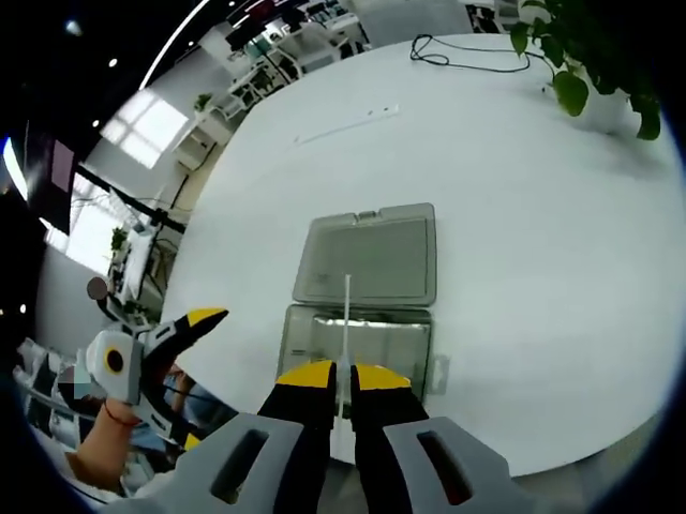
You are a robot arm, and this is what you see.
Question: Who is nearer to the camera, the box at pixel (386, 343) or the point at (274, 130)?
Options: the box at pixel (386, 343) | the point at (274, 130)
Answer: the box at pixel (386, 343)

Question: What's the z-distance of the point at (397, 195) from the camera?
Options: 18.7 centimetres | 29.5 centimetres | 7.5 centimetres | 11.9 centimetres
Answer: 29.5 centimetres

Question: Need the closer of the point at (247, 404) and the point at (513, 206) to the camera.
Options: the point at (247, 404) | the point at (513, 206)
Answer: the point at (513, 206)

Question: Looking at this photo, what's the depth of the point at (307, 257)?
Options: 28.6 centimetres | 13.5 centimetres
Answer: 28.6 centimetres

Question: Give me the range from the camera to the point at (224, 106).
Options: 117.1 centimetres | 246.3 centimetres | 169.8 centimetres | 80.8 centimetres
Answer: 246.3 centimetres

